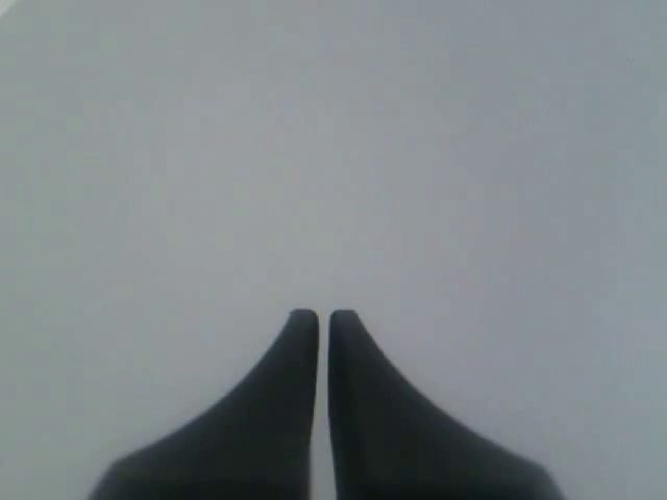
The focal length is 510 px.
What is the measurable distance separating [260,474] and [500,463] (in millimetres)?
26

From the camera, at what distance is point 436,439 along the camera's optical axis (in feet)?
0.209

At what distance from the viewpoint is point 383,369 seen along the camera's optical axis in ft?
0.285

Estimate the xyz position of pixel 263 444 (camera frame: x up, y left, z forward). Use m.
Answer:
(-0.026, 0.008, 0.062)

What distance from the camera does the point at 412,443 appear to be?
6.2 cm

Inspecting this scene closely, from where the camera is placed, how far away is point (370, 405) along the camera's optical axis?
0.074m

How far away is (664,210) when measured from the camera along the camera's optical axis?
8.73 inches

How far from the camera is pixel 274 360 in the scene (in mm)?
89

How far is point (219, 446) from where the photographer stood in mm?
60

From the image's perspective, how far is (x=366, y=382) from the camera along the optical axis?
0.265 feet

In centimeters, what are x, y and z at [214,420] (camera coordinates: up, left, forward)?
(-2.6, 1.6, 7.0)

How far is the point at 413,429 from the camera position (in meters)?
0.066

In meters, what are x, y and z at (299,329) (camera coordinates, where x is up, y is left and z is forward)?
(-0.021, 0.006, 0.104)
